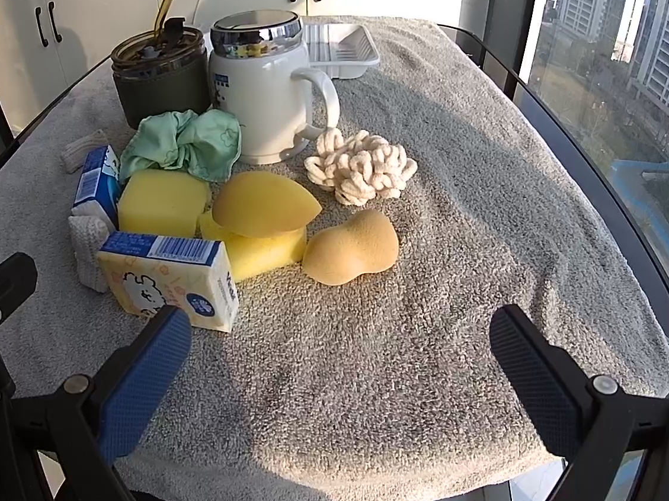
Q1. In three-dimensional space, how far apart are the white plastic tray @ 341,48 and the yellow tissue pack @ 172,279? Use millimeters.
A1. 480 millimeters.

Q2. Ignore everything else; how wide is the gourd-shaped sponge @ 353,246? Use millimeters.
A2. 33 millimeters.

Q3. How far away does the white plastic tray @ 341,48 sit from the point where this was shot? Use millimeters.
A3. 544 millimeters.

